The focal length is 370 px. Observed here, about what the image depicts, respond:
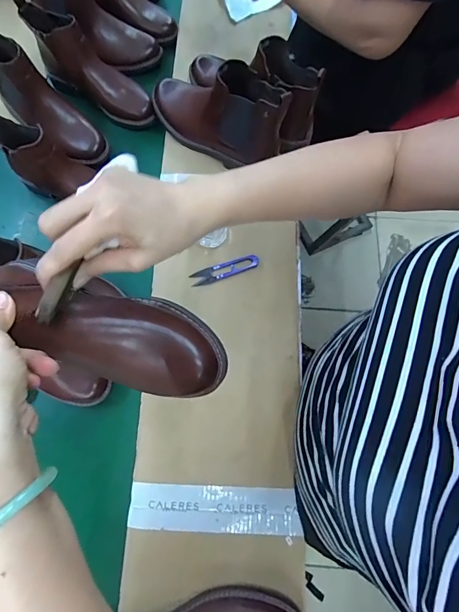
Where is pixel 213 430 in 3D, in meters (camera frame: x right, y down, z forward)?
(-0.025, 0.190, 0.601)

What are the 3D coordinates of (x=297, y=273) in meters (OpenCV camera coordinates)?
(0.118, -0.058, 0.651)

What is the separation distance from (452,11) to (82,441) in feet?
3.009

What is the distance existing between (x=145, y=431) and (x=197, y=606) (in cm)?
22.0

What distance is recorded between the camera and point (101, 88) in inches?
26.86

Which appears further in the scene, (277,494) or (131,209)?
(277,494)

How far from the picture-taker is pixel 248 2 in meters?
0.766

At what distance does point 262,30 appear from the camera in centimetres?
76.0

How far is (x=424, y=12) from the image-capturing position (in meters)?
0.488

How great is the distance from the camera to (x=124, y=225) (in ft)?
0.827

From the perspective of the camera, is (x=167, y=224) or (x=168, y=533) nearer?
(x=167, y=224)

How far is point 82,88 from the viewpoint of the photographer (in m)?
0.700

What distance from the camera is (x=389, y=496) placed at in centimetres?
23.4

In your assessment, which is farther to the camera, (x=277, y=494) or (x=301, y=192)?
(x=277, y=494)

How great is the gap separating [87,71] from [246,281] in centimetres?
49.7

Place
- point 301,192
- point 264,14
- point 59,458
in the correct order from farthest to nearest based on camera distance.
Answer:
point 264,14, point 59,458, point 301,192

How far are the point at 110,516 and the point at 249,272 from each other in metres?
0.461

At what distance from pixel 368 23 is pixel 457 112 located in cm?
48.0

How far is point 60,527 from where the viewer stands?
231 millimetres

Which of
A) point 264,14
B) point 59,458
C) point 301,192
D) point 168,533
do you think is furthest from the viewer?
point 264,14

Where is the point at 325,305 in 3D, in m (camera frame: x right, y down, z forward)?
(0.370, -0.006, 1.465)

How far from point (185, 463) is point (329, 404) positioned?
28.9cm

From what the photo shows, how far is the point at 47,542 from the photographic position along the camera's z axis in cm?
21.7
